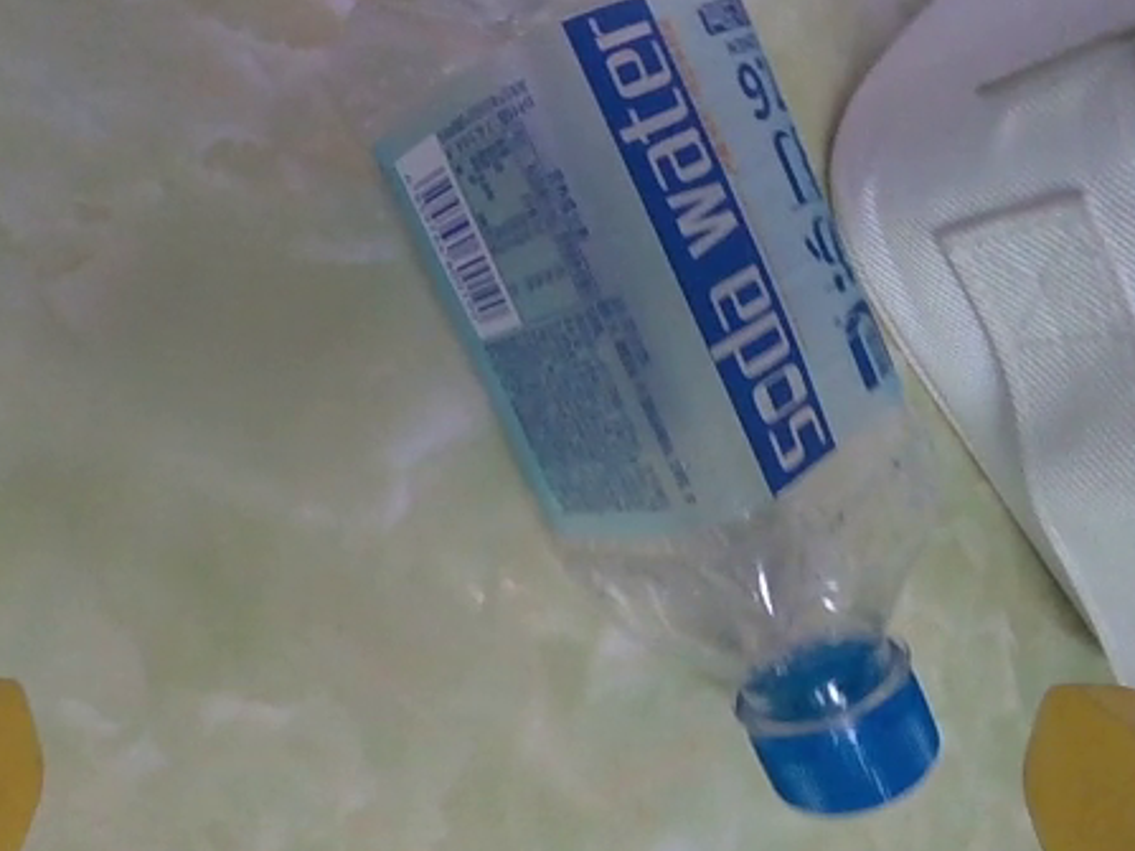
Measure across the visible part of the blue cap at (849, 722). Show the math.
Real size ≈ 3.1 cm
Edges: (762, 764), (920, 689)
Size in pixels = √((920 − 762)² + (764 − 689)²) = 175 px
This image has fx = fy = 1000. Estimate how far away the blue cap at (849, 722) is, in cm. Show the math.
Distance = focal length × real size ÷ size in pixels = 1000 × 3.1 ÷ 175 = 17.7 cm
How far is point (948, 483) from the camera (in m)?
0.250
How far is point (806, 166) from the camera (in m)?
0.161
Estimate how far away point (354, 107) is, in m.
0.184
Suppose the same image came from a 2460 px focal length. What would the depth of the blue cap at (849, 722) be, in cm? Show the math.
Distance = focal length × real size ÷ size in pixels = 2460 × 3.1 ÷ 175 = 43.6 cm
